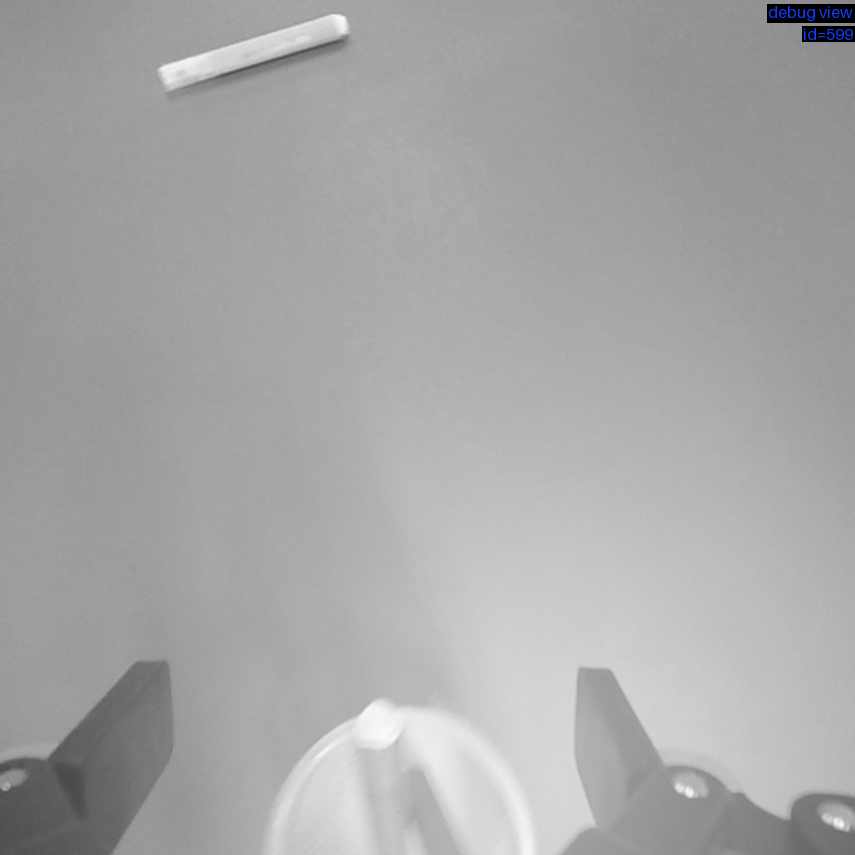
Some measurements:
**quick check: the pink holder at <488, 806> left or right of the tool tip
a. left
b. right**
b

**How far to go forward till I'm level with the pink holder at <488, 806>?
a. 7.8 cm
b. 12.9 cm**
a

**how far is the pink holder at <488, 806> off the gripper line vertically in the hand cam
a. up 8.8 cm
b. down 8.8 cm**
b

